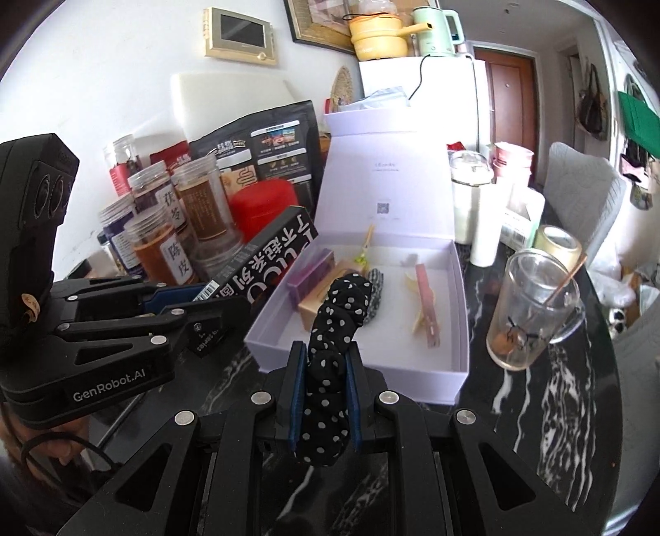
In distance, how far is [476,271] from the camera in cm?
35.6

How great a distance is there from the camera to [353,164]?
0.415m

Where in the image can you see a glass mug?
(532, 313)

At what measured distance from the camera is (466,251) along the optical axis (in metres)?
0.398

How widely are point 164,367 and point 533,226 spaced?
1.677 feet

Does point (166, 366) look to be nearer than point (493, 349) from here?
Yes

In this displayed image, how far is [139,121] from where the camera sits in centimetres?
29.3

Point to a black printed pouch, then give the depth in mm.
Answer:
(268, 144), 385 mm

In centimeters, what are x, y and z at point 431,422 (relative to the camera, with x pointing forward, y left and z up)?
(6.7, -3.4, -4.5)

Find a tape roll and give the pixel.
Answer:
(559, 243)

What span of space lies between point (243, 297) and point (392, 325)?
0.692ft

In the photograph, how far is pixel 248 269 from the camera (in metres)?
0.150

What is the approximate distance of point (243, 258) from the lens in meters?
0.149

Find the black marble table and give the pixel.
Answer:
(549,396)

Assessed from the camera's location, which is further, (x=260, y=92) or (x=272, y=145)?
(x=260, y=92)

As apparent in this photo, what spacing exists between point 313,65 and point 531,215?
31.64 inches

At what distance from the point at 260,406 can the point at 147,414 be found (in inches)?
11.89

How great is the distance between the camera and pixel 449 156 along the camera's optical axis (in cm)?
36.9

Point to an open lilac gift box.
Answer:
[450,371]

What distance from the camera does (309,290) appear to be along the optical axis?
339mm

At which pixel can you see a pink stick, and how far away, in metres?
[429, 309], 0.268 metres

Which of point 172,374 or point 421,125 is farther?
point 421,125

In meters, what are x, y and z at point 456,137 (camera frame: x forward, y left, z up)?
(0.768, -0.506, 0.553)
